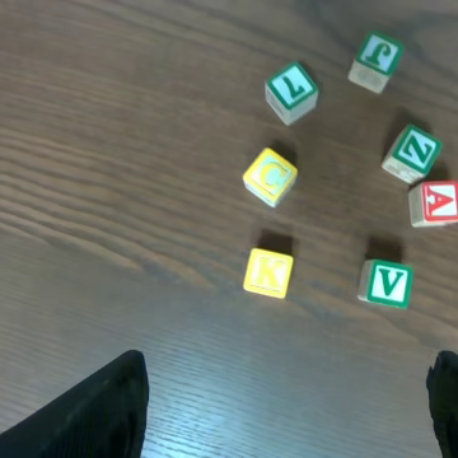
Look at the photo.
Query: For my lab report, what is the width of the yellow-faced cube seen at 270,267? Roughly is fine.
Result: 3 centimetres
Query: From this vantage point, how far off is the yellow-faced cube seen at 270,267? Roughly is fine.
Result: 29 centimetres
